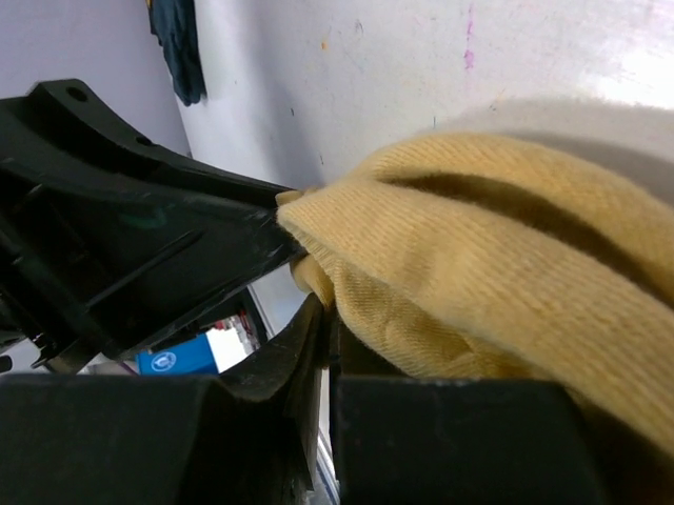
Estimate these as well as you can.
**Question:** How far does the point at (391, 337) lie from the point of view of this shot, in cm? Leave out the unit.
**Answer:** 9.2

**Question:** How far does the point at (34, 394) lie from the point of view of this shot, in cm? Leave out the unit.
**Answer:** 3.3

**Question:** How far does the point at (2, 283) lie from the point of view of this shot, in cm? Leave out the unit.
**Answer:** 13.7

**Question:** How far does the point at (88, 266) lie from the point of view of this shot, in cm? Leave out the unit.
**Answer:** 14.5

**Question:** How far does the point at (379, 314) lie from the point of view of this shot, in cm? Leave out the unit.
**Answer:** 9.4

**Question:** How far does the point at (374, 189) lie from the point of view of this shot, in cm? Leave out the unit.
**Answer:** 8.4

